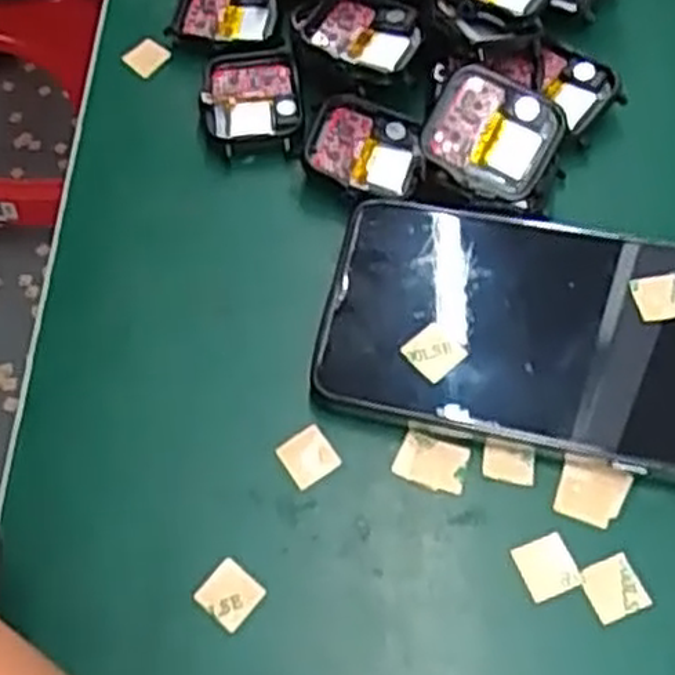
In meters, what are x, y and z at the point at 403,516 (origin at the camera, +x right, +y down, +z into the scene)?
(0.019, 0.053, 0.298)

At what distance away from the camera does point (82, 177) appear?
364 millimetres

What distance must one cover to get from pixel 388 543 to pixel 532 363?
0.230 ft

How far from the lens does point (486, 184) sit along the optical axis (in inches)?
13.06

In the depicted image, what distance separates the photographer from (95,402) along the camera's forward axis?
1.052 ft

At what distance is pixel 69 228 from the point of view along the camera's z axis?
0.353m

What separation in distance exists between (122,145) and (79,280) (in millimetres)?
62

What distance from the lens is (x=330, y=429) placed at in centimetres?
30.9

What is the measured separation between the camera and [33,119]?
4.147ft

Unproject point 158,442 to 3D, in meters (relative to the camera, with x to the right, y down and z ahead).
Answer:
(-0.058, 0.034, 0.314)

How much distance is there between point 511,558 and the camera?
291 mm

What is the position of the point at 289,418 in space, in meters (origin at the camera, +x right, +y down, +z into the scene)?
(-0.016, 0.026, 0.311)

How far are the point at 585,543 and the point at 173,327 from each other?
14.7 cm

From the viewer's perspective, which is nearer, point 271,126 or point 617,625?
point 617,625

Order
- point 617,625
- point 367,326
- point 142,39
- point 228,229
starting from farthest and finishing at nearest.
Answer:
1. point 142,39
2. point 228,229
3. point 367,326
4. point 617,625

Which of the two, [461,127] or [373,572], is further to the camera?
[461,127]

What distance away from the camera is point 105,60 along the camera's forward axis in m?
0.383

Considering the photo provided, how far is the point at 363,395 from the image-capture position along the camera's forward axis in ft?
1.003

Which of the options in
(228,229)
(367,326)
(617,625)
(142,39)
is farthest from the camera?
(142,39)

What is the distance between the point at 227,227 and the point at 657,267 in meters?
0.147

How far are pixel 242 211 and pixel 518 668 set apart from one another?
0.174 metres

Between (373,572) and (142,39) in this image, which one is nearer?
(373,572)

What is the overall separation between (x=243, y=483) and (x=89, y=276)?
0.320 ft
